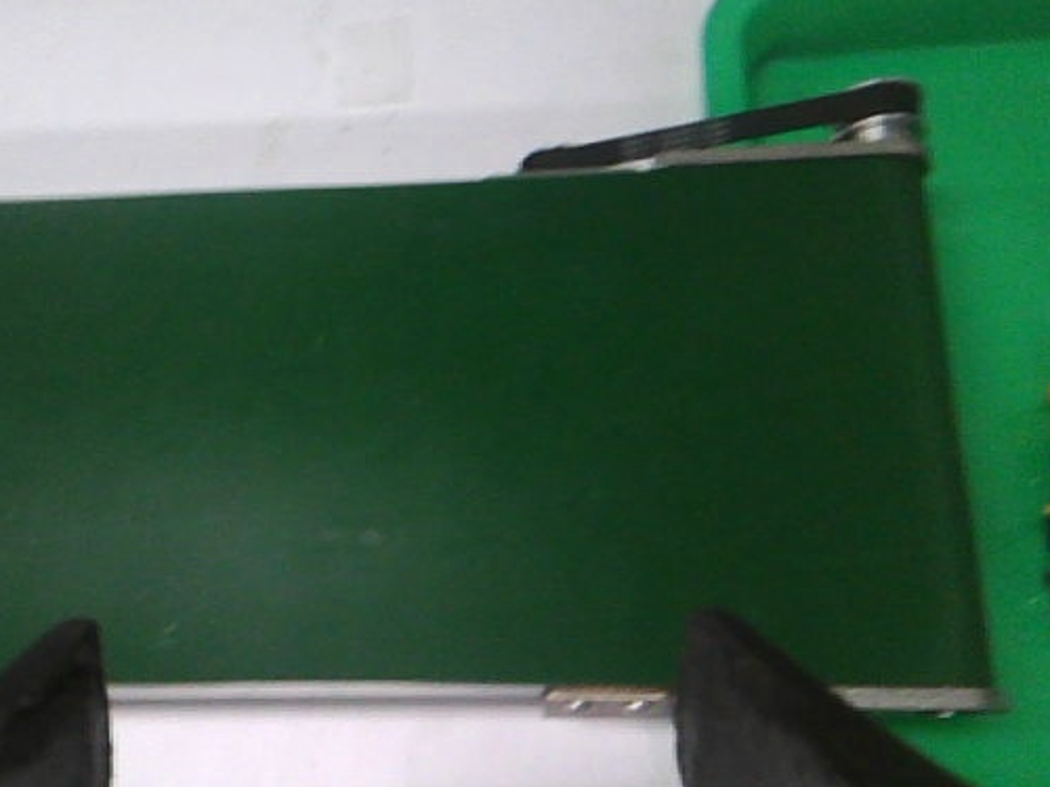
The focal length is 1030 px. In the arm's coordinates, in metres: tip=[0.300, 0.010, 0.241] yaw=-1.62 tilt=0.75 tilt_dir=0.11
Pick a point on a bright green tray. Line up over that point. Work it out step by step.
Bright green tray: at (967, 17)
Going straight down, the gripper lands at: (527, 781)
Offset right in the image ≈ 0.177 m
Offset up in the image ≈ 0.259 m
Image right, in the arm's axes = (cos(yaw), sin(yaw)) = (cos(-1.62), sin(-1.62)) = (-0.049, -0.999)
Image up, in the arm's axes = (-sin(yaw), cos(yaw)) = (0.999, -0.049)
Move = offset right × image right + offset up × image up = 0.177 × (-0.049, -0.999) + 0.259 × (0.999, -0.049) = (0.250, -0.190) m
New position = tip + move = (0.300, 0.010) + (0.250, -0.190) = (0.550, -0.180) m
Length of the move = √(0.250² + (-0.190)²) = 0.314 m
Already lined up (within 0.02 m)? 0.314 ≥ 0.02, so no
